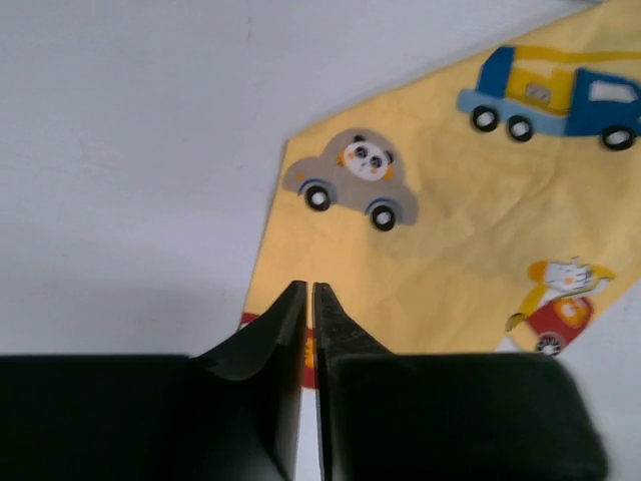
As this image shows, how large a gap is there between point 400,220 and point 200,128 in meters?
0.141

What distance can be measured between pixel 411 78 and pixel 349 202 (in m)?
0.093

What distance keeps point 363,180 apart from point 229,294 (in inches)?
4.46

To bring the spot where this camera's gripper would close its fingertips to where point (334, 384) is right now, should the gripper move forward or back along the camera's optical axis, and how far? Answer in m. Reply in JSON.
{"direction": "back", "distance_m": 0.117}

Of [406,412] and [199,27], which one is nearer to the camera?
[406,412]

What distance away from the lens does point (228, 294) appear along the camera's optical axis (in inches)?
9.89

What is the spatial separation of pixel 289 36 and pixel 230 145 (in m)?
0.081

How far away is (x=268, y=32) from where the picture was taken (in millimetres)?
250

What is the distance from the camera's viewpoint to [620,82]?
0.794 ft

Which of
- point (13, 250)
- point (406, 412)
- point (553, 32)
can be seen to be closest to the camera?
point (406, 412)

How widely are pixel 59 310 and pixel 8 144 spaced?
105mm

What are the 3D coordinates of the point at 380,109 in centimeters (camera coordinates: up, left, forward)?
(9.0, -3.7, 25.8)

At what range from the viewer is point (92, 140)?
0.241 meters

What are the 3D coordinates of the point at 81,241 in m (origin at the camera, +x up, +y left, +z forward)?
(0.003, 0.150, 0.241)

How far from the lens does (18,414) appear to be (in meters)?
0.031

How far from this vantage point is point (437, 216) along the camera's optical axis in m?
0.262

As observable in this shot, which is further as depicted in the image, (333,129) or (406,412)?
(333,129)

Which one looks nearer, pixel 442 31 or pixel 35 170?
pixel 35 170

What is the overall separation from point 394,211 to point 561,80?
0.443ft

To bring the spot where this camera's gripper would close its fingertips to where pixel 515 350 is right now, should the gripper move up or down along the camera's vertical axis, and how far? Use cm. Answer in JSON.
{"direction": "down", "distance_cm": 5.6}

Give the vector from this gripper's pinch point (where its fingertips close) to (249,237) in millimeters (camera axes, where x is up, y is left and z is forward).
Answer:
(21, 41, 102)

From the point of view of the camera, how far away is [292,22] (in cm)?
25.2

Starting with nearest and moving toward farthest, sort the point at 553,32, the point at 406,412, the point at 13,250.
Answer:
the point at 406,412 → the point at 13,250 → the point at 553,32

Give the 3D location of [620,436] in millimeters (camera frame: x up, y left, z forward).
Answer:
(-138, -215, 281)

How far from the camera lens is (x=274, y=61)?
0.251m

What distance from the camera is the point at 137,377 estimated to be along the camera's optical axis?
0.033 m

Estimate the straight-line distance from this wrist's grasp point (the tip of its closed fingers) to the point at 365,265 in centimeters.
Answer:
11.5
